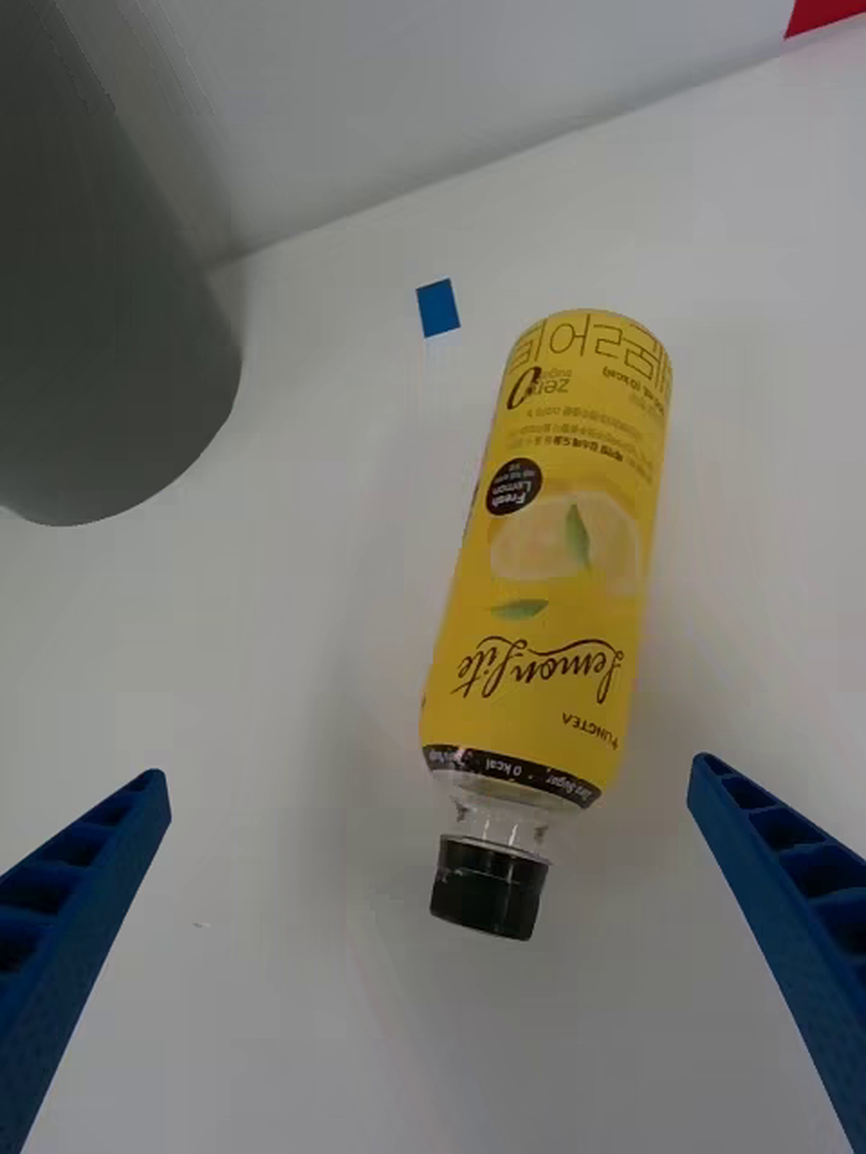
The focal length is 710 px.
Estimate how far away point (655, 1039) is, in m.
0.203
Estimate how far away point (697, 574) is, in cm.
26.1
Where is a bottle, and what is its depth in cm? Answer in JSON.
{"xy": [560, 579], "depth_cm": 20.8}
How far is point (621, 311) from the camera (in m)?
0.327
